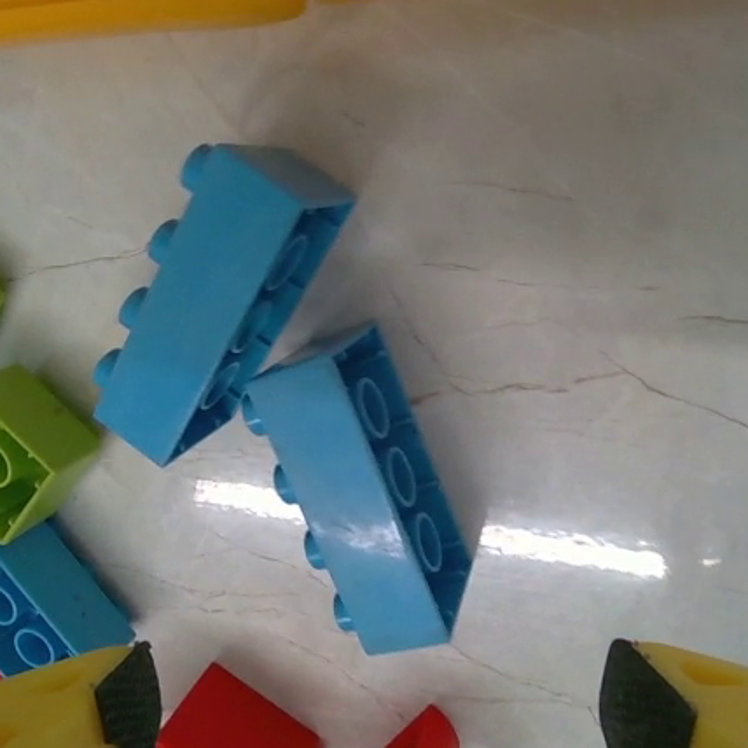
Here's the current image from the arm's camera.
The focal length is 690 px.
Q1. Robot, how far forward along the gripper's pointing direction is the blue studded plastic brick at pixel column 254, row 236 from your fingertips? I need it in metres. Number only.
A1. 0.055

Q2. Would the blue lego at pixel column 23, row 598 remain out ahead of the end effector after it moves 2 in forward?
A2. Yes

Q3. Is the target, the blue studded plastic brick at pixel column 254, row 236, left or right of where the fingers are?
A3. left

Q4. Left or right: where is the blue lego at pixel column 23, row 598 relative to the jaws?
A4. left

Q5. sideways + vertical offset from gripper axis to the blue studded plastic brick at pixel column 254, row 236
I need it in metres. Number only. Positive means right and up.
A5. (-0.022, 0.048)

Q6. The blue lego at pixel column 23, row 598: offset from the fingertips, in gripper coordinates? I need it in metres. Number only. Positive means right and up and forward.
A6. (-0.096, -0.054, 0.078)

